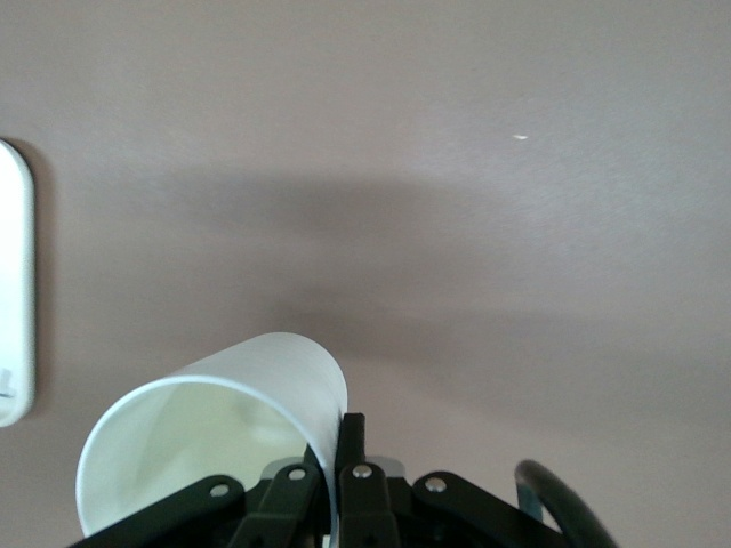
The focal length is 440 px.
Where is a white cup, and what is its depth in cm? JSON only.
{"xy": [244, 408], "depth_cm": 20.5}
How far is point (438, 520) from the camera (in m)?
0.102
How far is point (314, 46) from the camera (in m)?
0.265
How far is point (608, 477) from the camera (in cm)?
27.6
